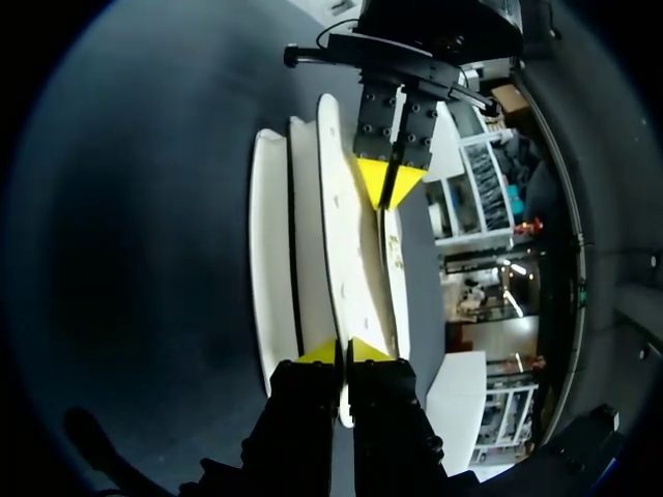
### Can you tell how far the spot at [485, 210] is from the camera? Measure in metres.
2.04 metres

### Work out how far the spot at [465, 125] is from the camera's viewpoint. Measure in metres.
2.27 metres

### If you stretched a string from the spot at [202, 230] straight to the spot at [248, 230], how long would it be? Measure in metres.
0.03 metres

